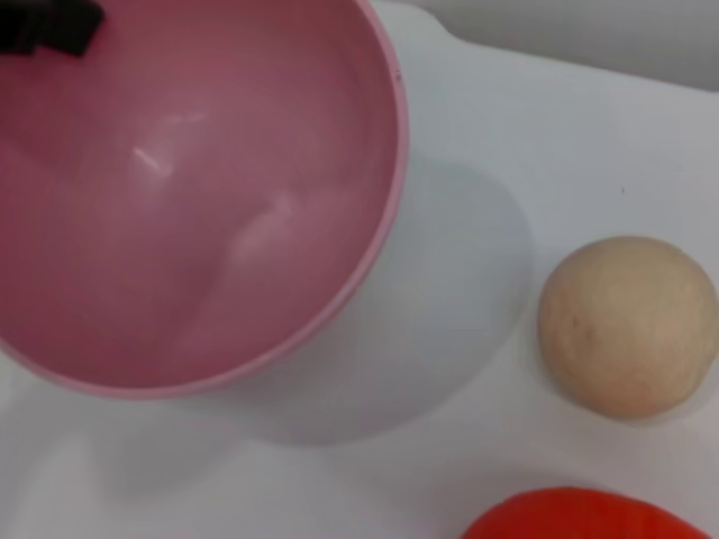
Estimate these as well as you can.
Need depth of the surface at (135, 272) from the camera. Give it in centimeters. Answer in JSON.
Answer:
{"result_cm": 27.2}
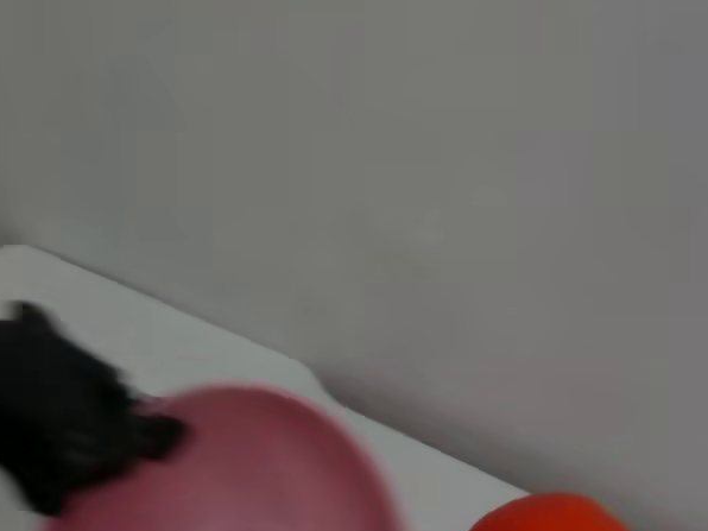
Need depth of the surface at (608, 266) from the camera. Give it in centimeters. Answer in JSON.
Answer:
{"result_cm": 39.9}
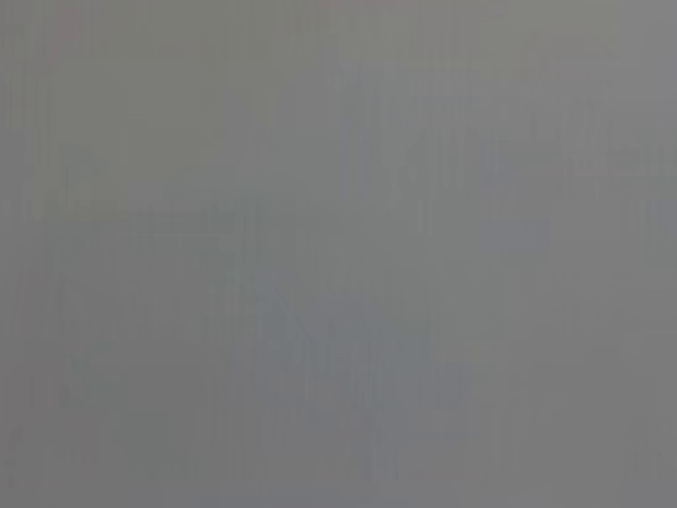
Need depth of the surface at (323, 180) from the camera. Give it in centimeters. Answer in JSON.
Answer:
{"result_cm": 37.6}
